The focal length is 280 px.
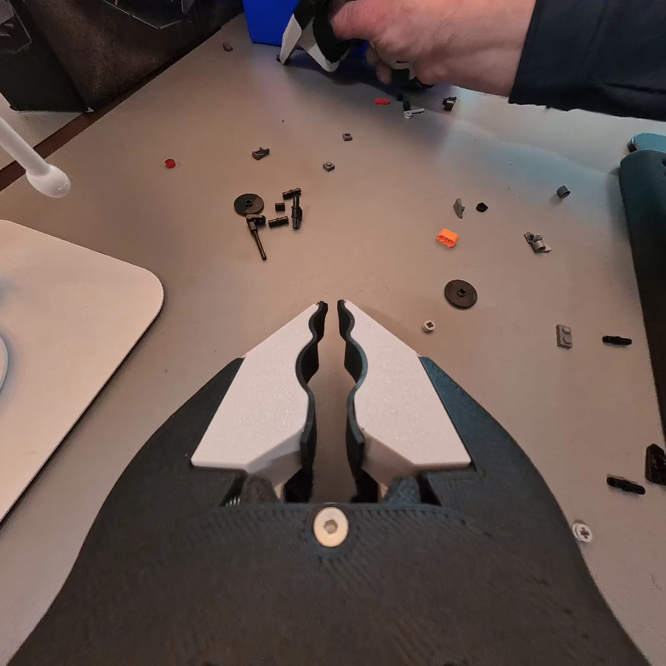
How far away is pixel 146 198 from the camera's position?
0.751 feet

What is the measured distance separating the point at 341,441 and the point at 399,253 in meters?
0.15

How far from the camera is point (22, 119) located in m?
0.26

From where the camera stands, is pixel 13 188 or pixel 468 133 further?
pixel 468 133

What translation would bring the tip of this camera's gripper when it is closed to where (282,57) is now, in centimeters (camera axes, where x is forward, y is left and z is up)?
(17.6, 5.9, 30.7)

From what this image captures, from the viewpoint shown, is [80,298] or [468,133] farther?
[468,133]

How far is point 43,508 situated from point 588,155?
519mm

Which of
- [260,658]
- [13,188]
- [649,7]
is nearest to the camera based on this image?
[260,658]

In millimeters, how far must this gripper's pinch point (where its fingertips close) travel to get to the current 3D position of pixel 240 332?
70

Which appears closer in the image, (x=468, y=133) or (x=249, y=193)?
(x=249, y=193)

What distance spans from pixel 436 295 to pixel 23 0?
376 mm

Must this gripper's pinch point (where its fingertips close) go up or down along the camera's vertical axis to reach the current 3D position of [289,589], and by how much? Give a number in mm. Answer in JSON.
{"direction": "down", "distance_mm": 54}

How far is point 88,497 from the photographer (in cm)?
13.8

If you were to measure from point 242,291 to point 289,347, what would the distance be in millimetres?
114

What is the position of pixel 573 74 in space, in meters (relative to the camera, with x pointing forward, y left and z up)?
(0.213, -0.183, 0.197)

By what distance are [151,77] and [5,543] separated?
1.400 feet

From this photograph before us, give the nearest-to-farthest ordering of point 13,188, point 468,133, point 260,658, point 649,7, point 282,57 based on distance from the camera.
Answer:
point 260,658 < point 649,7 < point 13,188 < point 468,133 < point 282,57

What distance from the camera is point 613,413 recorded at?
0.571ft

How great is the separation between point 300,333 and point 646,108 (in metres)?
0.32

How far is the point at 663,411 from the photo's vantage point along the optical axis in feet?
0.57

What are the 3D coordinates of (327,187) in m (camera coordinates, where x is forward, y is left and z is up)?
(0.249, 0.005, 0.129)

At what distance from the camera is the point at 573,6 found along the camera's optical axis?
0.19 metres

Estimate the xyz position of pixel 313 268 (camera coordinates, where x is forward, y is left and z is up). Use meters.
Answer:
(0.209, 0.015, 0.048)

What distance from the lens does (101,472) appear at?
14.3cm

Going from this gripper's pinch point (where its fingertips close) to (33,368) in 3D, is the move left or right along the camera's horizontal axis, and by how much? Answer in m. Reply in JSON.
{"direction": "left", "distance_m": 0.172}

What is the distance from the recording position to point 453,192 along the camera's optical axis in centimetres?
25.6

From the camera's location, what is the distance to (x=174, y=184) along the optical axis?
0.24 m
